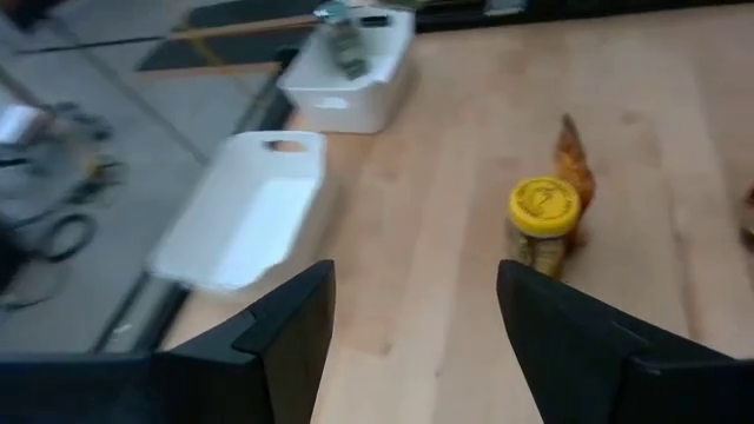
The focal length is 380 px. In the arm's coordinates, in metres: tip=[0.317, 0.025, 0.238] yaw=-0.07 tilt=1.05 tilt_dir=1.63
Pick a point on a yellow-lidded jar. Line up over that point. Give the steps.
Yellow-lidded jar: at (543, 200)
Where the gripper would land: below the picture
Error right in the picture ≈ 0.082 m
Error up in the picture ≈ 0.130 m
Picture right, in the arm's axes = (cos(yaw), sin(yaw)) = (cos(-0.07), sin(-0.07)) = (0.998, -0.070)
Picture up, in the arm's axes = (-sin(yaw), cos(yaw)) = (0.070, 0.998)
Move = error right × picture right + error up × picture up = 0.082 × (0.998, -0.070) + 0.130 × (0.070, 0.998) = (0.091, 0.124) m
Goal = tip + move = (0.317, 0.025) + (0.091, 0.124) = (0.408, 0.149) m
Length of the move = √(0.091² + 0.124²) = 0.154 m
Already lined up (within 0.02 m)? 0.154 ≥ 0.02, so no
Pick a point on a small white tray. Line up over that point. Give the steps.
Small white tray: at (239, 242)
Where the gripper would land: below the picture
Error right in the picture ≈ -0.245 m
Error up in the picture ≈ 0.223 m
Picture right, in the arm's axes = (cos(yaw), sin(yaw)) = (cos(-0.07), sin(-0.07)) = (0.998, -0.070)
Picture up, in the arm's axes = (-sin(yaw), cos(yaw)) = (0.070, 0.998)
Move = error right × picture right + error up × picture up = -0.245 × (0.998, -0.070) + 0.223 × (0.070, 0.998) = (-0.229, 0.240) m
Goal = tip + move = (0.317, 0.025) + (-0.229, 0.240) = (0.088, 0.265) m
Length of the move = √((-0.229)² + 0.240²) = 0.332 m
Already lined up (within 0.02 m)? 0.332 ≥ 0.02, so no
